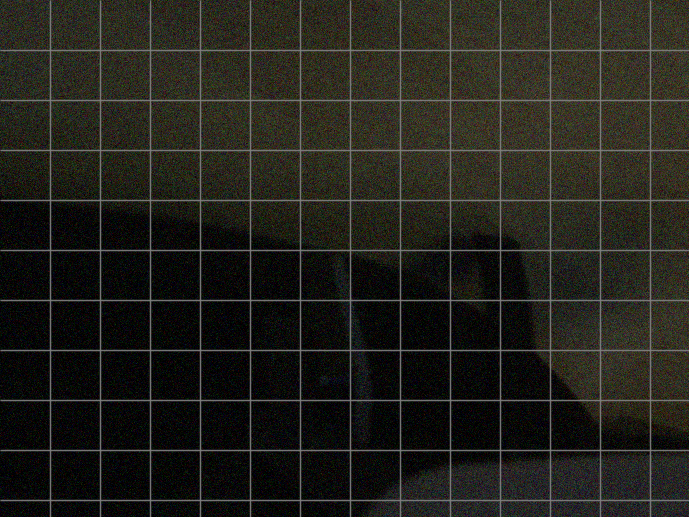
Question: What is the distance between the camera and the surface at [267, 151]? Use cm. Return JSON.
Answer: {"result_cm": 17.0}

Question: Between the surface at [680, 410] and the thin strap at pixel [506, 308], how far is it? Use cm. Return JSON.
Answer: {"result_cm": 6.5}

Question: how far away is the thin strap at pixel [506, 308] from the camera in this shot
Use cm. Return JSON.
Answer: {"result_cm": 18.0}

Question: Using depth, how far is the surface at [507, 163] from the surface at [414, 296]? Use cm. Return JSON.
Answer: {"result_cm": 3.3}

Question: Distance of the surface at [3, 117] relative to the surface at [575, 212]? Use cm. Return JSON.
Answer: {"result_cm": 12.3}

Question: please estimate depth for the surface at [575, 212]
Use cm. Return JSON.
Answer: {"result_cm": 18.2}

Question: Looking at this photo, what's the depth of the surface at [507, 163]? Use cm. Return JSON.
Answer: {"result_cm": 17.4}

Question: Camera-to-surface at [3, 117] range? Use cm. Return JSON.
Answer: {"result_cm": 16.3}

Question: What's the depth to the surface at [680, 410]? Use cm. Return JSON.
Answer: {"result_cm": 21.5}

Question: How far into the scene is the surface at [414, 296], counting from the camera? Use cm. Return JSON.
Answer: {"result_cm": 17.4}

